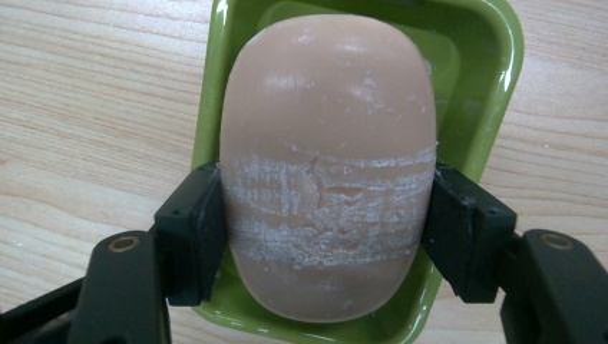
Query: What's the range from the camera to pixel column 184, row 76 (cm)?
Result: 13.0 cm
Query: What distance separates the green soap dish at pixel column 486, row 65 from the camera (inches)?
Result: 3.7 in
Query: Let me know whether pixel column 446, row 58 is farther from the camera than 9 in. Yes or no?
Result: No
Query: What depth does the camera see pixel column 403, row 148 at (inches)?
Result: 2.7 in
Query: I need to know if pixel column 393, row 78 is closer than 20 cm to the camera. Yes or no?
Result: Yes
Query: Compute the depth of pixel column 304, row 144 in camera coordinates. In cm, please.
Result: 6.7 cm
